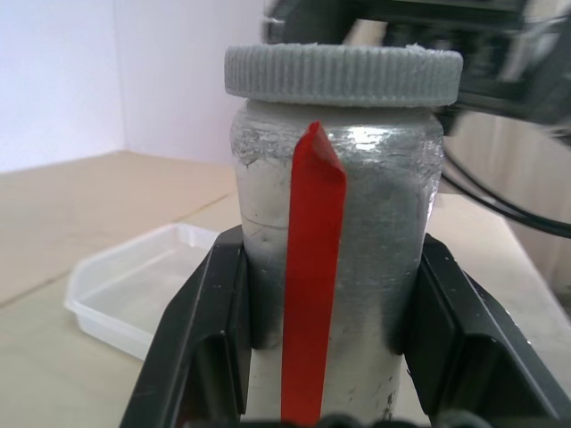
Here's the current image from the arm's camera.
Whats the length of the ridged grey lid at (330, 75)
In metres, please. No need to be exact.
I'd say 0.04 metres.

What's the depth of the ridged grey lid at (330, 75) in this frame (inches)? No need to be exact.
Roughly 2 inches from the viewpoint.

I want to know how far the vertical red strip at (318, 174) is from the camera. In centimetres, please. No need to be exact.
Estimated at 6 centimetres.

